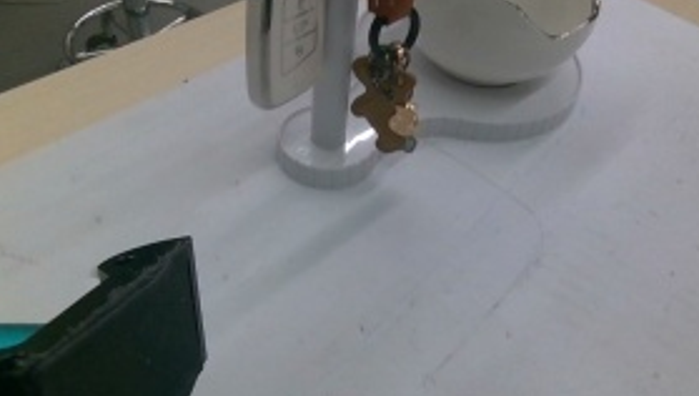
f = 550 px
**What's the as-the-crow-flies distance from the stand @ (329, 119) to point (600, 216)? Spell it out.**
Seventeen centimetres.

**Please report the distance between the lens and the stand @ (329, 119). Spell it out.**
Thirty centimetres.

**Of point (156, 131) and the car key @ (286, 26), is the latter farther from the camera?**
No.

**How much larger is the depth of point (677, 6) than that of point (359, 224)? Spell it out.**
Twenty-four centimetres.

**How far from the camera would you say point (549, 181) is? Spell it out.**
Thirty-three centimetres.

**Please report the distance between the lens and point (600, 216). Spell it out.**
Thirty-one centimetres.

